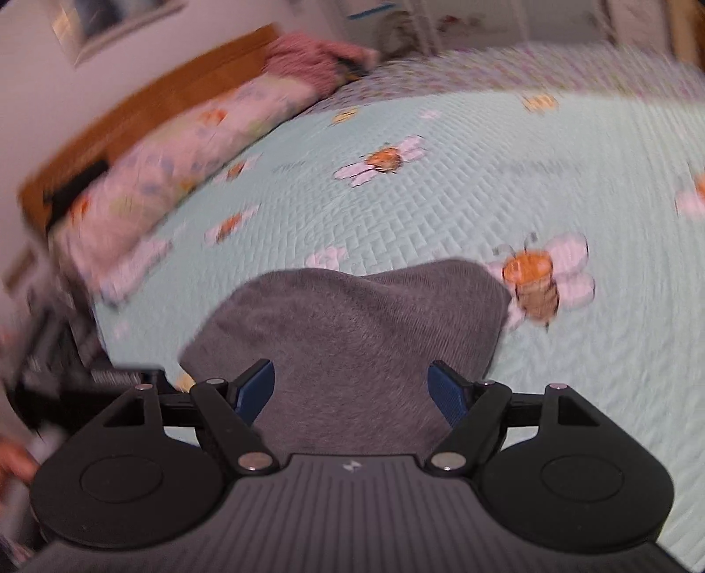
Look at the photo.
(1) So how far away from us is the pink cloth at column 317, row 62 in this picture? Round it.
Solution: 121 cm.
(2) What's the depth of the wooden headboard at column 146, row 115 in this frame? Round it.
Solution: 118 cm.
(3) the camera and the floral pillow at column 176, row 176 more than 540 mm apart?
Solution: Yes.
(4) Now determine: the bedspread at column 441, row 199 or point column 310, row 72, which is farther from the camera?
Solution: Point column 310, row 72.
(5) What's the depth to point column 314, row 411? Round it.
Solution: 22 cm.
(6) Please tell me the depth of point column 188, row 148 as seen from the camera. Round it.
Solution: 90 cm.
